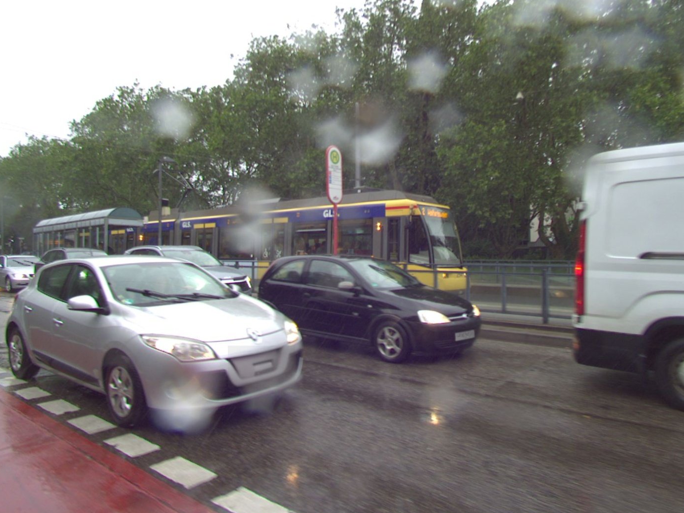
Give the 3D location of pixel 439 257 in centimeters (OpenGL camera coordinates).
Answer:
(286, -1, -1455)

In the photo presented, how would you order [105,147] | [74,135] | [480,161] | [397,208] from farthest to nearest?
[74,135] → [105,147] → [480,161] → [397,208]

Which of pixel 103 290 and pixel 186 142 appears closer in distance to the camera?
pixel 103 290

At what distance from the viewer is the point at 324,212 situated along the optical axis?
15.7m

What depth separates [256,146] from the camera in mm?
42287

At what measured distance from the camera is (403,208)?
14.1 meters

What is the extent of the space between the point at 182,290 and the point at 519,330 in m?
5.65

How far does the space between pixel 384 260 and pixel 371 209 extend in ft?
5.12

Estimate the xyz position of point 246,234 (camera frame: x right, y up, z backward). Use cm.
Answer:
(-349, 78, -1812)

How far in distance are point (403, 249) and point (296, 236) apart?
366cm

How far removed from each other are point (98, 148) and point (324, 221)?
52.8 meters

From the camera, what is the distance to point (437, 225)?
15.2 meters

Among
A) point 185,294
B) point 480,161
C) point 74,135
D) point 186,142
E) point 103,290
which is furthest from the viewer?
point 74,135

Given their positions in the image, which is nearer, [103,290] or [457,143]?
[103,290]

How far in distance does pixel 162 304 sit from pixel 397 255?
9613mm

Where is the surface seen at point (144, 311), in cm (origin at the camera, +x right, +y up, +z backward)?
(-226, -61, -566)

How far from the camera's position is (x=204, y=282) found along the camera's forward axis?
5.76 metres

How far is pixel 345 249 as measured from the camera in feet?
57.7

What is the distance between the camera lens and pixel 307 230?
53.9 ft

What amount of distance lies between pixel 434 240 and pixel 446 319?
27.9 ft

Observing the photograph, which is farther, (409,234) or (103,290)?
(409,234)

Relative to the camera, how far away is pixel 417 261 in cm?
1381

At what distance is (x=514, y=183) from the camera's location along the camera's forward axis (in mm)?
29892
